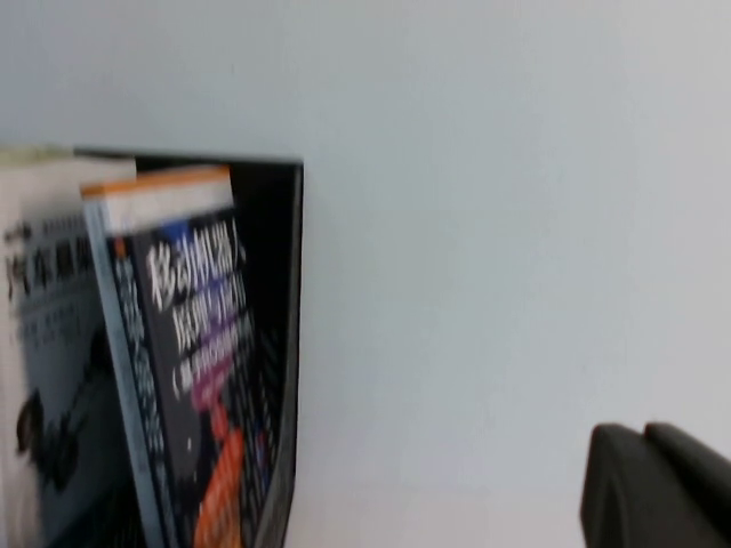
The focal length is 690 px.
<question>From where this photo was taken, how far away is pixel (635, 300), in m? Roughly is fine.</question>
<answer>0.56 m</answer>
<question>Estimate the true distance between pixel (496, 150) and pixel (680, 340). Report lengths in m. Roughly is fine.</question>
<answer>0.22 m</answer>
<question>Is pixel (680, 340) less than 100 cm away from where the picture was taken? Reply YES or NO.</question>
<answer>YES</answer>
